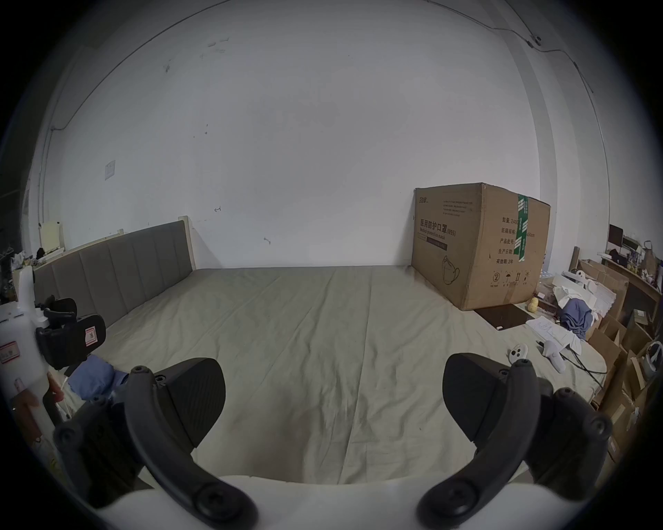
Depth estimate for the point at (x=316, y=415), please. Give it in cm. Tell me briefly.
Maybe 30.7cm.
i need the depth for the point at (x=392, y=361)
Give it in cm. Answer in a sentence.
It's 44.5cm away.
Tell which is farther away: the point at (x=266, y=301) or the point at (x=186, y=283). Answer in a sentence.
I think the point at (x=186, y=283).
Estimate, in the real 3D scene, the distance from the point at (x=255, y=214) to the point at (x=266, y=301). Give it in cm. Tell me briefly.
Around 61.8cm.
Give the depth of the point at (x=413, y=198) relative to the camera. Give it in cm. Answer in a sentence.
I'd say 110.7cm.
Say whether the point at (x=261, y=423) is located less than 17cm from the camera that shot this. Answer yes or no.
No.
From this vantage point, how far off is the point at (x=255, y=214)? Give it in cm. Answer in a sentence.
It's roughly 112.7cm from the lens.
